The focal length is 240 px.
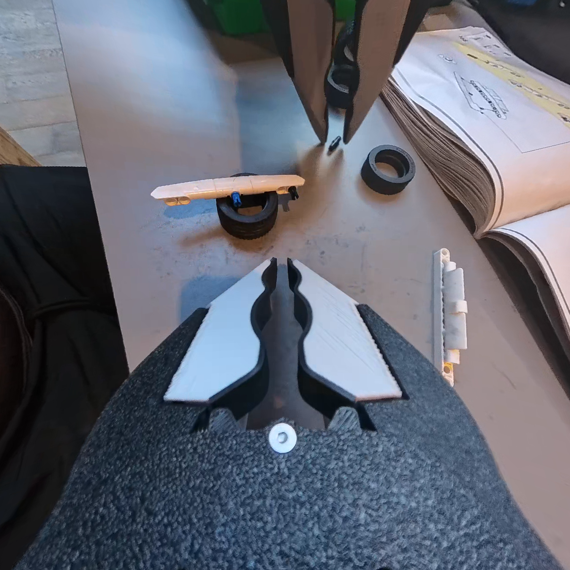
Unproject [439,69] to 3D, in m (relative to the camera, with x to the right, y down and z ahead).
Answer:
(0.152, -0.211, 0.235)

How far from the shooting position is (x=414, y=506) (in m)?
0.042

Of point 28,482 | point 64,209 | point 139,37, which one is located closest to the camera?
point 28,482

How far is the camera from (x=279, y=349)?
156 mm

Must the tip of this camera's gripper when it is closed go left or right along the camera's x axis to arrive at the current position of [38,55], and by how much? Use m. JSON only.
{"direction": "left", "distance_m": 1.170}

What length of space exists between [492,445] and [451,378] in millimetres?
47

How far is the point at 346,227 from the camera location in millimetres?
193

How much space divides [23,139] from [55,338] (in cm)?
128.9

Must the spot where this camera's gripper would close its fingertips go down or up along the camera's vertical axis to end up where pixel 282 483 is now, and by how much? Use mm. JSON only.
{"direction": "down", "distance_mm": 51}

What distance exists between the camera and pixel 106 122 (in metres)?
0.198

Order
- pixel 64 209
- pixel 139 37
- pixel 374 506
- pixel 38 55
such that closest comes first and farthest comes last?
pixel 374 506
pixel 139 37
pixel 64 209
pixel 38 55

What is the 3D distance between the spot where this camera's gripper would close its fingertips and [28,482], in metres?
0.254

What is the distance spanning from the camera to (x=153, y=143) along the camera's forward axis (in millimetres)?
196

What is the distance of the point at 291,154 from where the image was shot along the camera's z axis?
0.211 metres

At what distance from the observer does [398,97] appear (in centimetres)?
23.2

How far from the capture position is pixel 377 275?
18.2 centimetres

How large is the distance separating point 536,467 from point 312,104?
0.934ft

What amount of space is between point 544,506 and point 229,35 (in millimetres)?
462

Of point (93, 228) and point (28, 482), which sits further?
point (93, 228)

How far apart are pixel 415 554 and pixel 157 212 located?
0.672 ft

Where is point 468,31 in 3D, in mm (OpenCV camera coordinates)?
(230, -318, 300)

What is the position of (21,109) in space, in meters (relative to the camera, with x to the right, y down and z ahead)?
(-1.124, -0.749, 1.021)

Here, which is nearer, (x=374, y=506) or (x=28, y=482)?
(x=374, y=506)

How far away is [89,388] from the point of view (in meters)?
0.218

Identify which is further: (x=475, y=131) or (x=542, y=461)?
(x=475, y=131)

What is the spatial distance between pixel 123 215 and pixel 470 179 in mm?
269

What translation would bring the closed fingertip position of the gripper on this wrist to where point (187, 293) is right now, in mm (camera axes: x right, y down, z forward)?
(-65, 20, 8)
